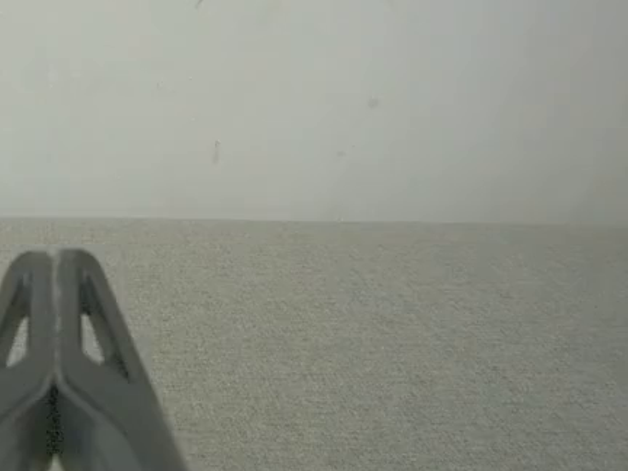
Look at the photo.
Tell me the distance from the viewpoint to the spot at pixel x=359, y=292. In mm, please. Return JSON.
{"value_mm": 430}
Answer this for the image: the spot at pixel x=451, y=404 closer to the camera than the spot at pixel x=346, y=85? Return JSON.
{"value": true}
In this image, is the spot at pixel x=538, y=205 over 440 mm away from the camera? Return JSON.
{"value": true}
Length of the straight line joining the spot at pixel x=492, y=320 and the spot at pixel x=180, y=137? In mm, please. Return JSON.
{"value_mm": 289}
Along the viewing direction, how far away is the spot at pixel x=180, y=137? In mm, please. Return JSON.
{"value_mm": 603}
